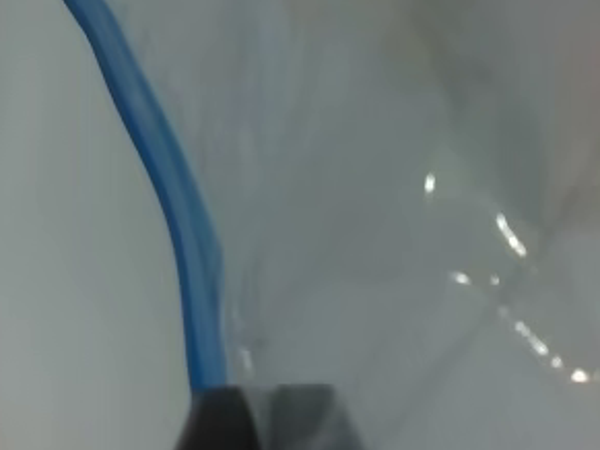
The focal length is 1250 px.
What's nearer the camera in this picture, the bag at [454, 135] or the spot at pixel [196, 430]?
the spot at pixel [196, 430]
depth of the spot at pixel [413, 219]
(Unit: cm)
about 28.4 centimetres
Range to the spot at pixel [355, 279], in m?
about 0.296 metres
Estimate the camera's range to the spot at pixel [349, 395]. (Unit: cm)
about 28.9 centimetres
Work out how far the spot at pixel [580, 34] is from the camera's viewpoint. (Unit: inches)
about 9.9 inches
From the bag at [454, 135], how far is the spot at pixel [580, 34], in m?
about 0.039 metres
